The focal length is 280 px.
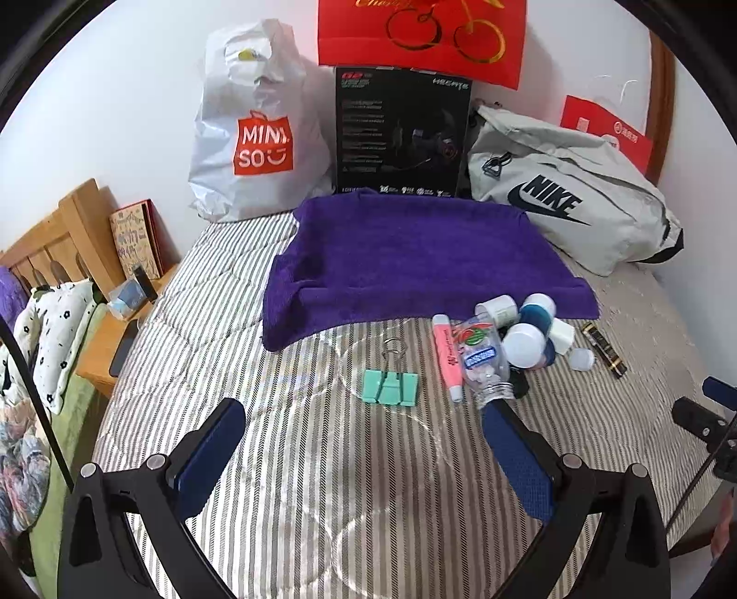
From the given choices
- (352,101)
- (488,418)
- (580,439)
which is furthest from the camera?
(352,101)

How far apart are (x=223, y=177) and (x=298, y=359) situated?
0.309 metres

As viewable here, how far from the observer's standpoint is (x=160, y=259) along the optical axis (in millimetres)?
605

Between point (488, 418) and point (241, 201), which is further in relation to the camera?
point (241, 201)

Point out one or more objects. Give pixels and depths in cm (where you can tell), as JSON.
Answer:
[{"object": "clear bottle", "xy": [482, 362]}, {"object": "pink marker", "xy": [447, 357], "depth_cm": 23.5}, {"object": "black box", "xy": [401, 134], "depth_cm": 37.5}, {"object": "white Miniso bag", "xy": [258, 134], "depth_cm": 30.2}, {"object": "green binder clip", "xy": [390, 386], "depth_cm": 21.7}, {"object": "purple towel", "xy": [415, 258], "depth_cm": 33.6}]

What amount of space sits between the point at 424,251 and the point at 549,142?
303 millimetres

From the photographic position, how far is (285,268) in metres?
0.269

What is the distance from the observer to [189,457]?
2.56 inches

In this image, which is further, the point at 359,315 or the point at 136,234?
the point at 136,234

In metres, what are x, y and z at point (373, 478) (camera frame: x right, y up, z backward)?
(0.007, -0.111, -0.177)

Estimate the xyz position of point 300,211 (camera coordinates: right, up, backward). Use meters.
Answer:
(-0.092, 0.156, -0.379)

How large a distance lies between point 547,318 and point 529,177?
0.281m

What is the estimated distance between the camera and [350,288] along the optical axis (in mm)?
251

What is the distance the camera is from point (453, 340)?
238mm

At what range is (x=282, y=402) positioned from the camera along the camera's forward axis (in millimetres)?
218

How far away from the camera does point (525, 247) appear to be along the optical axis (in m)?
0.363

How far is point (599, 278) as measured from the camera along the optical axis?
340 mm

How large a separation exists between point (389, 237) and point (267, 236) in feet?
0.581
